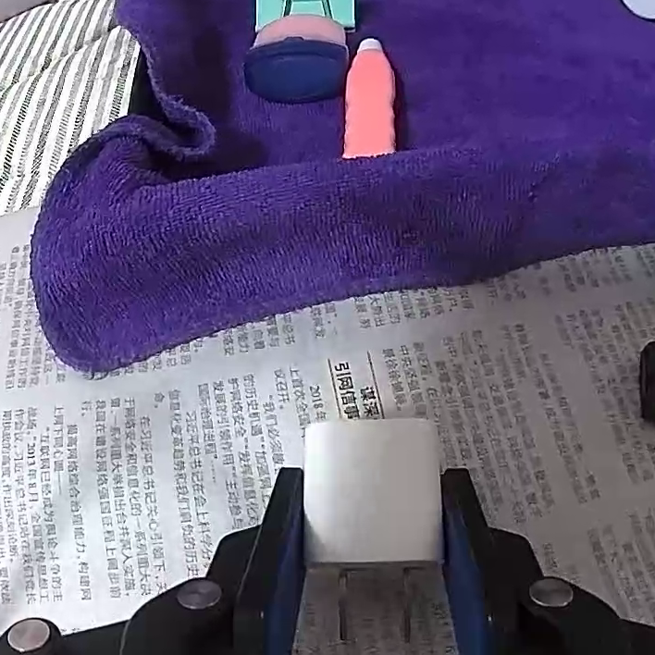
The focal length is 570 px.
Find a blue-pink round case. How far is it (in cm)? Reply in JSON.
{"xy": [293, 63], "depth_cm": 17.4}
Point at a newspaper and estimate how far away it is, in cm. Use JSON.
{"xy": [195, 439], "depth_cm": 13.1}
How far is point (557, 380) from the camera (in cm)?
14.1
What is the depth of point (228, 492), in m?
0.125
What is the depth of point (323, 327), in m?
0.148
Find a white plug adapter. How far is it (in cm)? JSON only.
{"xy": [373, 487], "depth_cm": 10.2}
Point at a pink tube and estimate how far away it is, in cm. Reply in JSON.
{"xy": [370, 100], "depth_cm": 16.9}
